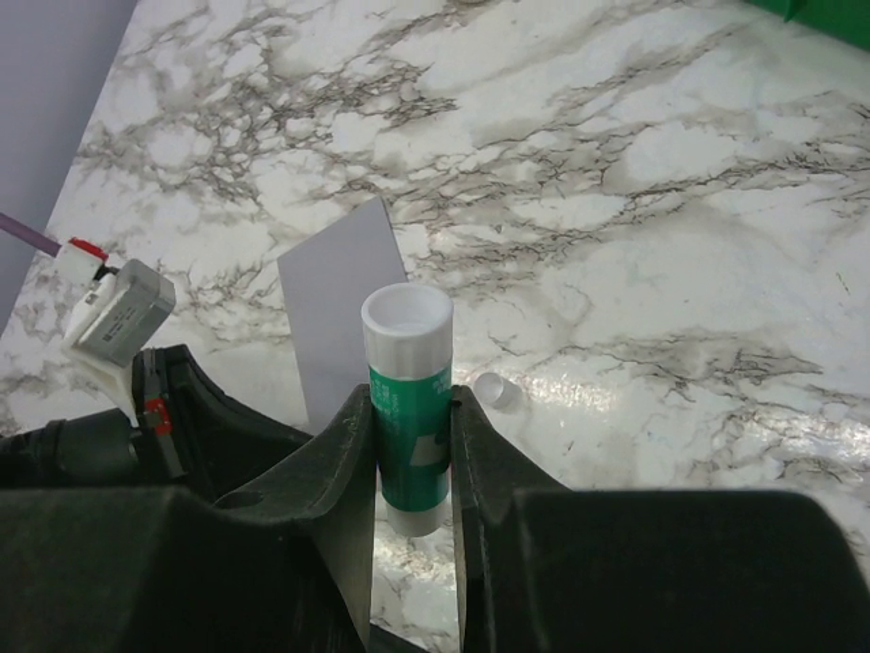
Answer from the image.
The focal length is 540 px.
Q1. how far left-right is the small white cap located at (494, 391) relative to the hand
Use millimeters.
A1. Close to 42 mm to the right.

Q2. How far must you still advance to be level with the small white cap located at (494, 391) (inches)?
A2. That'd be 4.3 in.

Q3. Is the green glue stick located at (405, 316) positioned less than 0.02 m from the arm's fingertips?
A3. no

